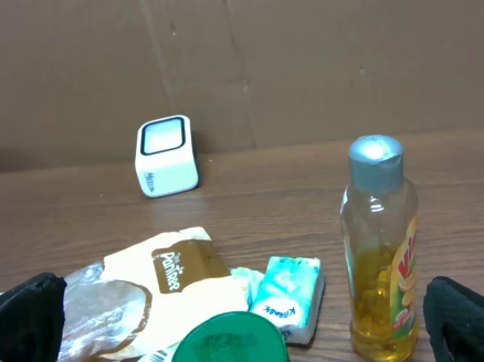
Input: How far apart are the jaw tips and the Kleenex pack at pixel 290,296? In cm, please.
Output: Approximately 21.3 centimeters.
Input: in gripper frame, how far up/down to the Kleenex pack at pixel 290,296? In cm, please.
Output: 15.0 centimeters down.
